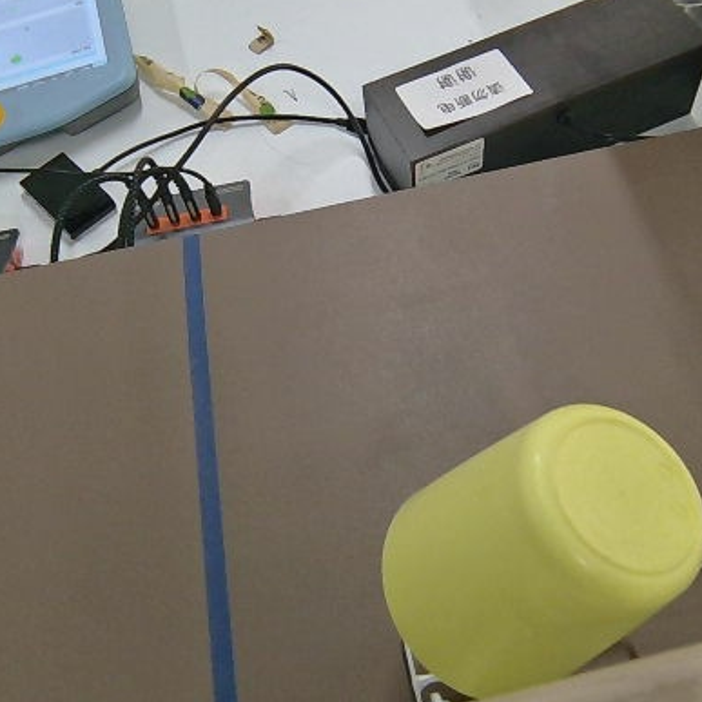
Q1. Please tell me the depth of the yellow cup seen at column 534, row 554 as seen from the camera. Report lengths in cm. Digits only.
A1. 21.7

